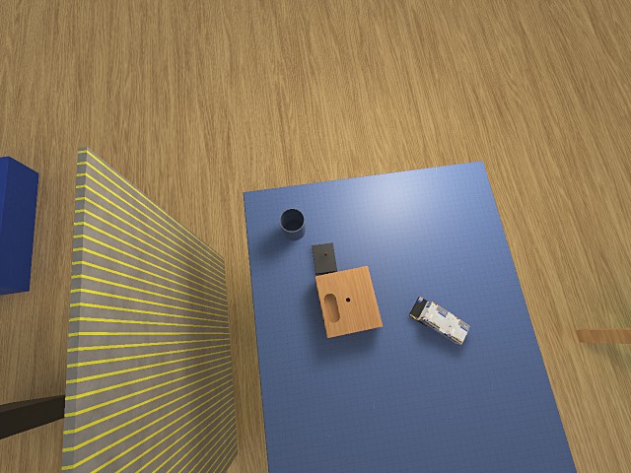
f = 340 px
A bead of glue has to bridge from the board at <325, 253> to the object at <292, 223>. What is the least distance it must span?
41 millimetres.
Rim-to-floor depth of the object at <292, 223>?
94 millimetres.
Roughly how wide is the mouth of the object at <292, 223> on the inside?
67 millimetres.
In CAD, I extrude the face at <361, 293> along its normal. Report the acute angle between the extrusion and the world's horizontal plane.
90 deg.
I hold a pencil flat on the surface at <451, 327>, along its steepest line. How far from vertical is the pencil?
81 deg.
